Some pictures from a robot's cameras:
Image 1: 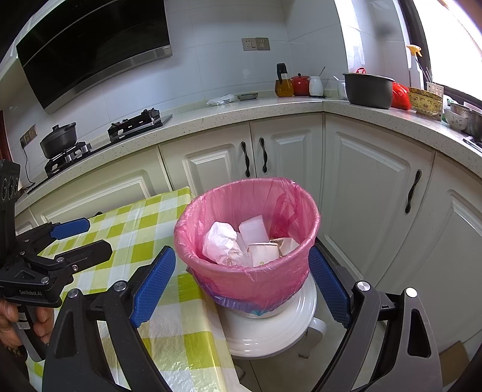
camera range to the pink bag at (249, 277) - 20.6 cm.
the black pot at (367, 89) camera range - 38.2 cm.
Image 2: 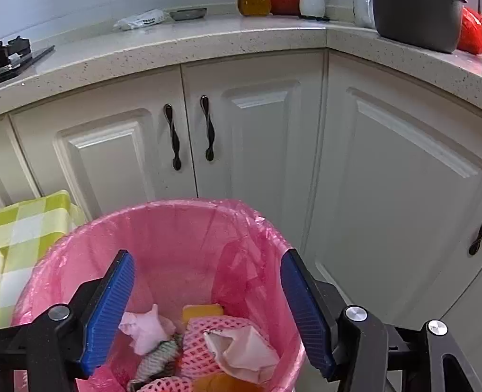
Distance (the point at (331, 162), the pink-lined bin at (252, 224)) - 44.3 cm.
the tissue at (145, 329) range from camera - 31.9 cm.
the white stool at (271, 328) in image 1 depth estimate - 31.3 cm.
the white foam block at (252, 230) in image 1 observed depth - 37.6 cm.
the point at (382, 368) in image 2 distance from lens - 5.7 cm.
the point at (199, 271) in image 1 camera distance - 23.8 cm.
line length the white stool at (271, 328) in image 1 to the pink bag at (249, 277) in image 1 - 21.2 cm.
